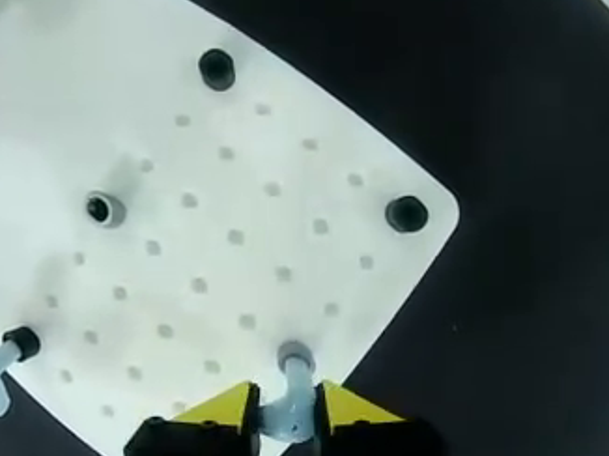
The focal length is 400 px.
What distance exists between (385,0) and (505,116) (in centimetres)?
6.9

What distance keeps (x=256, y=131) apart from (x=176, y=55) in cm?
4.3

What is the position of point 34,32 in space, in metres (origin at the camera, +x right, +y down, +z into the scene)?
(-0.111, -0.083, 0.121)

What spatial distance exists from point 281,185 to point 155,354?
0.234ft

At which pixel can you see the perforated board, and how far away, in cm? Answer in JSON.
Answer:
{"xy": [178, 144], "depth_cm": 12.7}

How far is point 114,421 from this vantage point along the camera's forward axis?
12.0 cm

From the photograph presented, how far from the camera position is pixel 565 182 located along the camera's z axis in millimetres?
148

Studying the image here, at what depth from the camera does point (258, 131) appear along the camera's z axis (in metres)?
0.13

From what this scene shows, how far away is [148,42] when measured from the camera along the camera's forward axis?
12.7 centimetres

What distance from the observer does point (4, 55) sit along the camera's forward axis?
0.12 meters

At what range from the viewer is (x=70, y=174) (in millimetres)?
122

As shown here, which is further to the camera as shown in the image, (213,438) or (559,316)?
(559,316)

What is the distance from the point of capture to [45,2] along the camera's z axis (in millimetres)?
122

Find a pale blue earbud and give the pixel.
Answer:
(284, 397)

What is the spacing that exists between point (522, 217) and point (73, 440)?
0.668 ft

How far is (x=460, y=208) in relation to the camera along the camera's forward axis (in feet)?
0.46

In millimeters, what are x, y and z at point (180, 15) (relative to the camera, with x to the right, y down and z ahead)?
(-46, -80, 128)

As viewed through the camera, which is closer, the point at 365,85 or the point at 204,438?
the point at 204,438
